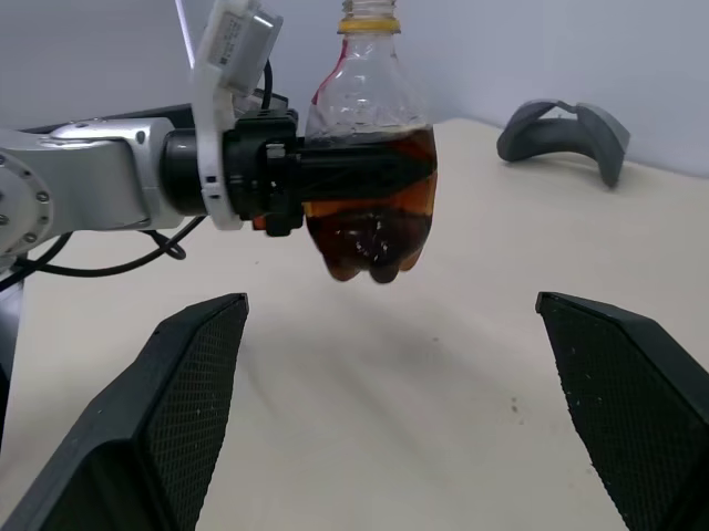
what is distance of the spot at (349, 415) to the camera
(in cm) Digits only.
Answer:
28.9
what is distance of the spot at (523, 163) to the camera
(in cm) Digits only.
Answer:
66.4
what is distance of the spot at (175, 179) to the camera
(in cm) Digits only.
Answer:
23.6
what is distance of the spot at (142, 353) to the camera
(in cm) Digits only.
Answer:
6.9
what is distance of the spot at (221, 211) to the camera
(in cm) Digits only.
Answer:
23.6
